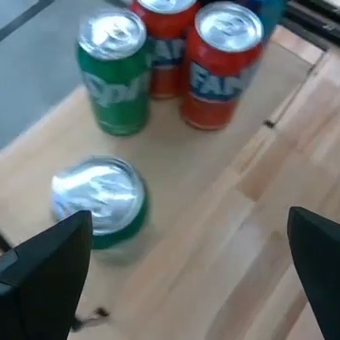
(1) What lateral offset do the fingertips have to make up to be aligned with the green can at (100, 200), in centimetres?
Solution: left 4.7
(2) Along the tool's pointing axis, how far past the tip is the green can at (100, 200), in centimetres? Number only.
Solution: 8.5
